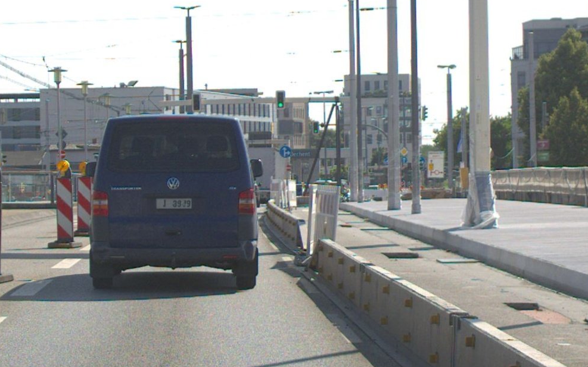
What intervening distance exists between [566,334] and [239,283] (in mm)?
5272

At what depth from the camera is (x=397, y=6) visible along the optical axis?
5925cm

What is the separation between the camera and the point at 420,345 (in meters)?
14.4

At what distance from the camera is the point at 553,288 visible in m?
24.6

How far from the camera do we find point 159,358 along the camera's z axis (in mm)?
14875

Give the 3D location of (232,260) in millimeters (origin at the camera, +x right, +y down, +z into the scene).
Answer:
(-654, 803, 21551)

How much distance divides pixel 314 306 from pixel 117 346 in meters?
4.59

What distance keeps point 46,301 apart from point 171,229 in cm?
176

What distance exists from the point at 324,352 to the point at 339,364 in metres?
1.01

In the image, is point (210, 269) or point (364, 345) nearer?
point (364, 345)

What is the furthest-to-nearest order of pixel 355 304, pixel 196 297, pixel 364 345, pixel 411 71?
1. pixel 411 71
2. pixel 196 297
3. pixel 355 304
4. pixel 364 345

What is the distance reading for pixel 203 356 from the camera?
15.1 meters

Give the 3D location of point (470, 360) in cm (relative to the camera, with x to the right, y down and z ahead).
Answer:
(105, 105, 1221)

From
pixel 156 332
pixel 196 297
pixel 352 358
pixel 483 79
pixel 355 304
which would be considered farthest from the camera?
pixel 483 79

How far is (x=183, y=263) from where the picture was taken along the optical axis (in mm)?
21729

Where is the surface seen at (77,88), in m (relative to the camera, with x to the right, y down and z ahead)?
(-7.24, -3.17, 68.01)

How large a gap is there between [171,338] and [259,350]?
113 cm

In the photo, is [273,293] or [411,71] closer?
[273,293]

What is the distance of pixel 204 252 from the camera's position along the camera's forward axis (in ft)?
70.6

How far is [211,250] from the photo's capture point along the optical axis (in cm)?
2159

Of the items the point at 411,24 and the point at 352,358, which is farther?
the point at 411,24

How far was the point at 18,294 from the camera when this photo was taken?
2175 centimetres

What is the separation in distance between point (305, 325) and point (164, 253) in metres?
4.00
